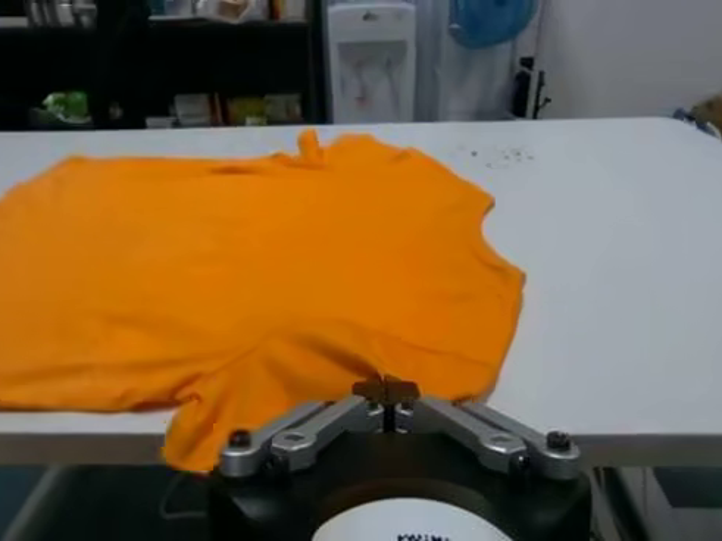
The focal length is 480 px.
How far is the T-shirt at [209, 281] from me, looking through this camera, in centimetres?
38.8 centimetres
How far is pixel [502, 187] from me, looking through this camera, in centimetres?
53.8 centimetres
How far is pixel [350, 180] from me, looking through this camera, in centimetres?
55.9 centimetres
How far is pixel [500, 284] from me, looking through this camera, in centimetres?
37.2 centimetres
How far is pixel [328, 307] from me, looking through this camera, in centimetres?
35.4 centimetres
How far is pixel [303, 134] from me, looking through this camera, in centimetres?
65.8 centimetres
